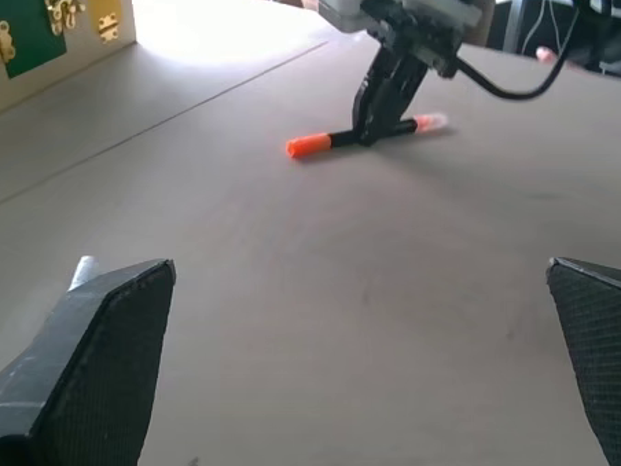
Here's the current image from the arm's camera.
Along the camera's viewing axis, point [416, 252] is 27.9 cm out.
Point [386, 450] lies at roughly 18.5 cm from the camera.
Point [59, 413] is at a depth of 6.0 cm.
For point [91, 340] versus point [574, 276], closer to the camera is point [91, 340].
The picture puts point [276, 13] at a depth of 66.6 cm.
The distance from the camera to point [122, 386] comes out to 7.3 cm.
